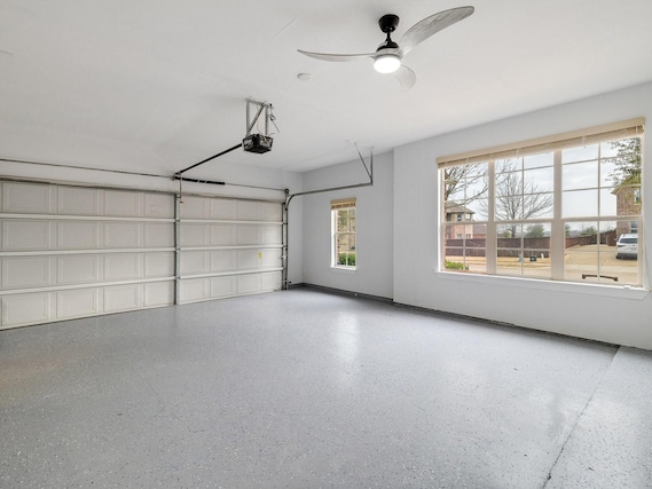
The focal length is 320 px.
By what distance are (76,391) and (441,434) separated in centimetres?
279

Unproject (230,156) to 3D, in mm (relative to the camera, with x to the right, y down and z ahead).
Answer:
(-1856, -1717, 6226)

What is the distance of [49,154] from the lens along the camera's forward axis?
15.2 feet

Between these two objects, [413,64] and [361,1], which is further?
[413,64]

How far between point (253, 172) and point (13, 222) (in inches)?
157

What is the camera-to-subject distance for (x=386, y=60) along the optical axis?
235cm

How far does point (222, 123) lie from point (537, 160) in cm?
423

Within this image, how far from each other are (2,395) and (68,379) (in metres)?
0.41

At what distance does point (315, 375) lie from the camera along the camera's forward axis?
2889 mm

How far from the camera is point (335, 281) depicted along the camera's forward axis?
23.3ft

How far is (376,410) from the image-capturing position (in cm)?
230

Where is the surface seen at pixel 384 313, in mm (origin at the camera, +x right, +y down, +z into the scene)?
(929, 1099, 5184)

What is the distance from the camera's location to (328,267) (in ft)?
23.8

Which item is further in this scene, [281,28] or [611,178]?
[611,178]

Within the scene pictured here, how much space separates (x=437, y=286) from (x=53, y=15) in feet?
17.2

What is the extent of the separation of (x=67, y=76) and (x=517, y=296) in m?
5.71

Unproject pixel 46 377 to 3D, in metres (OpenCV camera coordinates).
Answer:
(-2.48, 1.18, 2.80)

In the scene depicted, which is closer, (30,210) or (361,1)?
(361,1)

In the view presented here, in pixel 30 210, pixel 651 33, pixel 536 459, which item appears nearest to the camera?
pixel 536 459

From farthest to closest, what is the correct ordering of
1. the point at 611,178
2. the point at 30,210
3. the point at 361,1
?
the point at 30,210 > the point at 611,178 > the point at 361,1

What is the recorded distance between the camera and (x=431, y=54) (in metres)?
2.80

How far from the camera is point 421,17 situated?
7.66ft

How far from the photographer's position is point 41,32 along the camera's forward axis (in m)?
2.44
